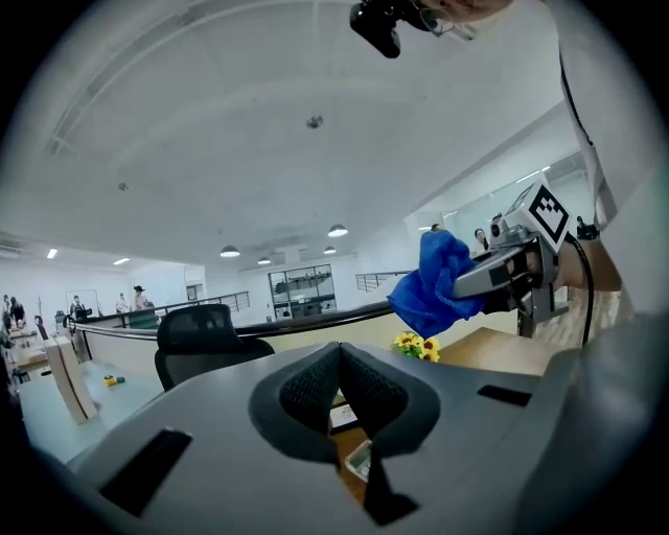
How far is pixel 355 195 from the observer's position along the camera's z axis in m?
3.942

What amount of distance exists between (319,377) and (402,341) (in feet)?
2.093

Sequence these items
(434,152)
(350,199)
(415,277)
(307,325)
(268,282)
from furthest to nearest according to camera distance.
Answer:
(268,282)
(350,199)
(434,152)
(307,325)
(415,277)

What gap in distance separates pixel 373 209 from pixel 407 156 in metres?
1.933

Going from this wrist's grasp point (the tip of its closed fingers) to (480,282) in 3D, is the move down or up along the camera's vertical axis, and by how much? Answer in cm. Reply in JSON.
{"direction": "up", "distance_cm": 3.5}

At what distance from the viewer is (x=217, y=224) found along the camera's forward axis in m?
3.774

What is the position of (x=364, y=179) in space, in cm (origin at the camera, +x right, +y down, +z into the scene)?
(64.0, -203.6, 339.4)

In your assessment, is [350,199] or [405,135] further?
[350,199]

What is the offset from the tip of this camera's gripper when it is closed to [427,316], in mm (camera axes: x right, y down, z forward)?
(96, 5, 54)

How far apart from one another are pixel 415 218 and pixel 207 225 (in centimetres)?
548.3

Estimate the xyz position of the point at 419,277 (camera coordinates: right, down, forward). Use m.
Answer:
(0.099, 0.014, 0.176)

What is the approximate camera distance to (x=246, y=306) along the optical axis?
18.213ft

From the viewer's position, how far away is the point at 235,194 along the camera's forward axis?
3.021m

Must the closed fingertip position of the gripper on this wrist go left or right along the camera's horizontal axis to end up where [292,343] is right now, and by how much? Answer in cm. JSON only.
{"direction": "left", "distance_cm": 18.6}

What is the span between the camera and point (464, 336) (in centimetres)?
68.6

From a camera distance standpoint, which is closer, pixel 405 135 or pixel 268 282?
pixel 405 135

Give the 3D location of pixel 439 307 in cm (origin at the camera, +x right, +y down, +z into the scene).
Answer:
(11.7, 4.8, 15.9)

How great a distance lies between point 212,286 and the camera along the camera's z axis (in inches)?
178.04

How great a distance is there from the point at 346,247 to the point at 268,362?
5659 millimetres

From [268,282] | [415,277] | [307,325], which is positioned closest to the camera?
[415,277]

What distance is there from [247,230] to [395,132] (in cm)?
459.6

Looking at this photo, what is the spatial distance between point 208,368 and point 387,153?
3.792 meters

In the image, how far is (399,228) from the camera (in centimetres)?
384.8

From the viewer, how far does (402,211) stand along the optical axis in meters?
3.479

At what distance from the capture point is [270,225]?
180.31 inches

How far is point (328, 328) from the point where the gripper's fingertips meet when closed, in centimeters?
53.6

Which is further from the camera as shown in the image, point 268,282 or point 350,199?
point 268,282
